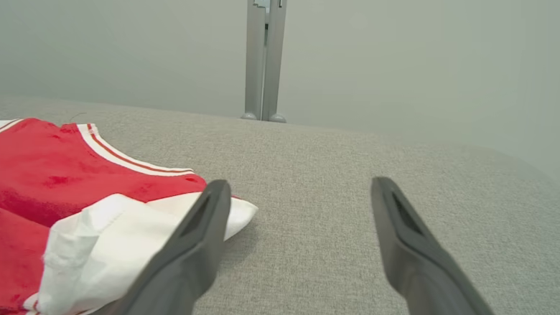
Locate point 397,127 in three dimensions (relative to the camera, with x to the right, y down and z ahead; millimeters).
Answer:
(269, -69, 807)

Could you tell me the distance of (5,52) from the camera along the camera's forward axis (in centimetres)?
76.3

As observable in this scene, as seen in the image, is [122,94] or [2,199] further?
[122,94]

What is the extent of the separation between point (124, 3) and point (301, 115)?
0.43m

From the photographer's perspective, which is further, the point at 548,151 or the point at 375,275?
the point at 548,151

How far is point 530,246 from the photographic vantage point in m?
0.30

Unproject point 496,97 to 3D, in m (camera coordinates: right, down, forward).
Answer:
(0.474, -0.130, 0.761)

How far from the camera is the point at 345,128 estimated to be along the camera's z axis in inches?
32.18

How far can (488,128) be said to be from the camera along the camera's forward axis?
79.9 centimetres

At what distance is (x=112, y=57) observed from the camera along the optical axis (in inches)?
29.82

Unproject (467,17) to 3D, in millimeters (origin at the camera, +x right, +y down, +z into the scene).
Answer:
(367, -275, 684)

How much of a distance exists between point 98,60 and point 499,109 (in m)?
0.88

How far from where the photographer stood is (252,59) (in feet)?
2.46

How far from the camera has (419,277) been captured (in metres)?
0.07

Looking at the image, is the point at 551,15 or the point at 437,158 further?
the point at 551,15

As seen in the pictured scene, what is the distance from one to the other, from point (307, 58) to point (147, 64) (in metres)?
0.34

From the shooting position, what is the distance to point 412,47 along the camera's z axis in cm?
72.0

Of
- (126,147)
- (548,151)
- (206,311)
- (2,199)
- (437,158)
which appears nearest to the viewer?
(206,311)

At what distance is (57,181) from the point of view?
29.4 cm

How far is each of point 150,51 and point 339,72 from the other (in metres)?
0.40

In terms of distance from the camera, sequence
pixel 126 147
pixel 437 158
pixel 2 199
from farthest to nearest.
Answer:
pixel 437 158, pixel 126 147, pixel 2 199

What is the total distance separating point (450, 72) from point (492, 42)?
3.75 inches

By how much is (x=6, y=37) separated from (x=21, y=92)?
0.403 feet
